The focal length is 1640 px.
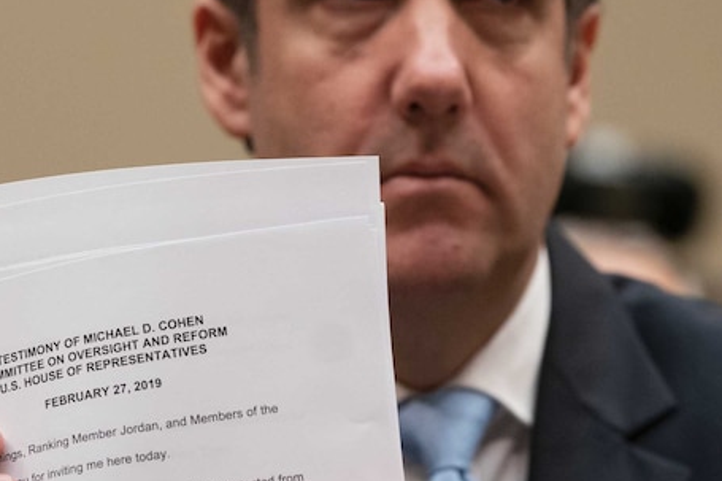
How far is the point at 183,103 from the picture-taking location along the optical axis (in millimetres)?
5146

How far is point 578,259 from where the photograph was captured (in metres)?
2.63

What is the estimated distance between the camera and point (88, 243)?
62.2 inches

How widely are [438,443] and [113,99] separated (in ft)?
9.82

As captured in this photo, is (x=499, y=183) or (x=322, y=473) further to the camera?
(x=499, y=183)

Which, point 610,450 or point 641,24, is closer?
point 610,450

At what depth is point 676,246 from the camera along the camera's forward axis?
193 inches

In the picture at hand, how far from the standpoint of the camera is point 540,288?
8.39ft

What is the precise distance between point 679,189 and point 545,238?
2.50 m

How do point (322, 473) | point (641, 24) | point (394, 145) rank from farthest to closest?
point (641, 24) > point (394, 145) > point (322, 473)

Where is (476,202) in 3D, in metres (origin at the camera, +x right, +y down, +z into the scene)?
(0.16, -0.05, 2.24)

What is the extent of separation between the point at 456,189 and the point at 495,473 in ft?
1.47

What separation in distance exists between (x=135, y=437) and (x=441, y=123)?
2.70 feet

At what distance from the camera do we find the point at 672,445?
2.36 m

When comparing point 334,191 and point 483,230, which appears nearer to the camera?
point 334,191

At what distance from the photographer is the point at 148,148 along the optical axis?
5.07 meters

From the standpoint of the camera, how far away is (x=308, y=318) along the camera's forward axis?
1553 mm

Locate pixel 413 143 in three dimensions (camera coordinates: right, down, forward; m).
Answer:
(0.07, -0.13, 2.20)

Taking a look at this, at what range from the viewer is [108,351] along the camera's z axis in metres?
1.54

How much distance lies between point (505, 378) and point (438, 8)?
56 centimetres

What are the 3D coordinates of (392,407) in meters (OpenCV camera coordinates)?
(0.03, 0.16, 1.53)

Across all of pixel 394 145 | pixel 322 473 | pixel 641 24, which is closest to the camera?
pixel 322 473

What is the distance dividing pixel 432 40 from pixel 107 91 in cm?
300
